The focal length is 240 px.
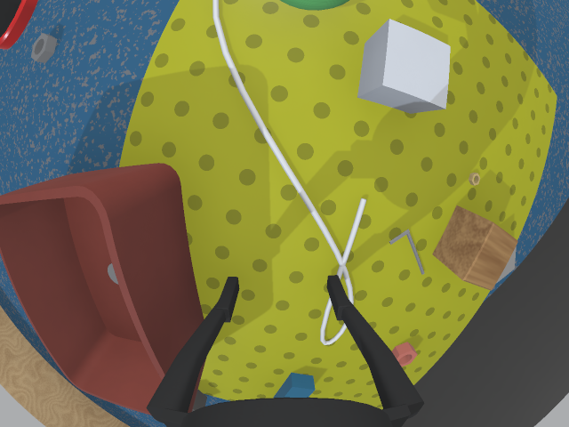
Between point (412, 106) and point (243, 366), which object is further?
point (243, 366)

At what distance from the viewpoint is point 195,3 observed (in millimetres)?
120

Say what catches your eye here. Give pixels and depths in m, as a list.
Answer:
- bin (84, 286): 0.175 m
- nut (404, 350): 0.204 m
- block (296, 386): 0.202 m
- hex key (412, 247): 0.177 m

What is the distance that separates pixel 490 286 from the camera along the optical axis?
141mm

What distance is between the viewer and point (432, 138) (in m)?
0.15

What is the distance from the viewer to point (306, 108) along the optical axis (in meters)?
0.15

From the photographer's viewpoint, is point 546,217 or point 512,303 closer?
point 546,217

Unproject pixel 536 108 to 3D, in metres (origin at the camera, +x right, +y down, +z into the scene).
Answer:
(0.269, -0.112, 0.142)

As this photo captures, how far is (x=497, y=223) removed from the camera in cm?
17.7

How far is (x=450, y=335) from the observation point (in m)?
0.22

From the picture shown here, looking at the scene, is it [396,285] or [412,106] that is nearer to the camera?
[412,106]

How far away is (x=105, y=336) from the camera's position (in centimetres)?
19.0

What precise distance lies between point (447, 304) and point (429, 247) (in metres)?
0.08

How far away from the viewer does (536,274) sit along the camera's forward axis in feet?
1.05

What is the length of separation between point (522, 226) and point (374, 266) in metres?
0.20

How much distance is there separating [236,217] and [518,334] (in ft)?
1.80

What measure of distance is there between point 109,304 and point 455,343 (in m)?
0.60

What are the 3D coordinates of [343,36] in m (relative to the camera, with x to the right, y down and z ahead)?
(0.040, -0.120, 0.133)
